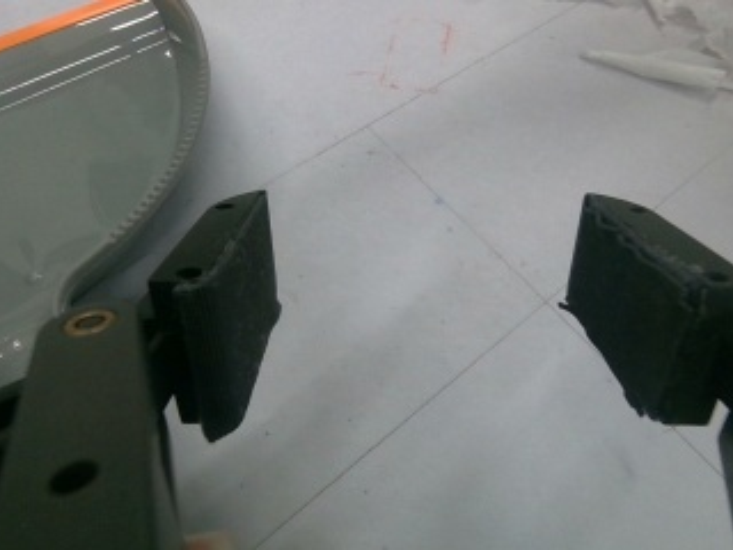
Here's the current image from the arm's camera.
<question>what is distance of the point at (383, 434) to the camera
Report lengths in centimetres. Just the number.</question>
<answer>14.0</answer>
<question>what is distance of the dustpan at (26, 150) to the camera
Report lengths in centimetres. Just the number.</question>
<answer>18.6</answer>
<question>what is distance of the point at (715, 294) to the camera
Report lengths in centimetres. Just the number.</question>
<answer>7.0</answer>
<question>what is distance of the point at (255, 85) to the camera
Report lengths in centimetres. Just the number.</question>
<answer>20.1</answer>
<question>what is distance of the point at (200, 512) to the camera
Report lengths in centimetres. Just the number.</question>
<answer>13.2</answer>
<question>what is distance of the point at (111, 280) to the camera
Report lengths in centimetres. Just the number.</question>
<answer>16.2</answer>
